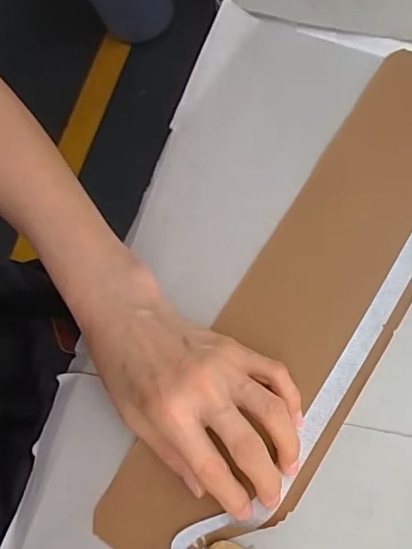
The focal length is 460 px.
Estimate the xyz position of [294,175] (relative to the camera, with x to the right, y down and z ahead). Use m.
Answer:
(0.069, -0.069, 0.349)

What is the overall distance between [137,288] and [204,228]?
0.075m

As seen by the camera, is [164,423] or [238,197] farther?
[238,197]

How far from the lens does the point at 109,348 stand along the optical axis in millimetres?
272

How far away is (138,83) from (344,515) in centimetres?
148.0

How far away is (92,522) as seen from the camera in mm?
276

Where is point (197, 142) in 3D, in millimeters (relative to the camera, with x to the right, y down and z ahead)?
(-1, -93, 373)

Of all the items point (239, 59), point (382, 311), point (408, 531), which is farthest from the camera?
point (239, 59)

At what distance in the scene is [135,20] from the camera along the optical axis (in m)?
1.506

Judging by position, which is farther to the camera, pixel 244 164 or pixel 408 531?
pixel 244 164

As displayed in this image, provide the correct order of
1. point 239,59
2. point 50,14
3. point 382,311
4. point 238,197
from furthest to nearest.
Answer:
1. point 50,14
2. point 239,59
3. point 238,197
4. point 382,311

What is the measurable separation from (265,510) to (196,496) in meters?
0.043

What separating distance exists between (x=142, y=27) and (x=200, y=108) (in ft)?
4.209

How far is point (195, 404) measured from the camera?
24.1 centimetres

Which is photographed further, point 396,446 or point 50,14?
point 50,14

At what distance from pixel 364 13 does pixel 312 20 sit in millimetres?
41

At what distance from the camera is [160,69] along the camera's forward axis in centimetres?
152.6

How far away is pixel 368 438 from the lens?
0.262 meters

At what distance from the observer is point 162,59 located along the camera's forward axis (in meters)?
1.537

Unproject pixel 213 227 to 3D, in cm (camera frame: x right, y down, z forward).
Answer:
(0.9, -2.9, 34.0)

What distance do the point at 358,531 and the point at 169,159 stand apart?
290 mm

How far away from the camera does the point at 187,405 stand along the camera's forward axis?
0.241m

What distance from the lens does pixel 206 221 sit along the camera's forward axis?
344 millimetres
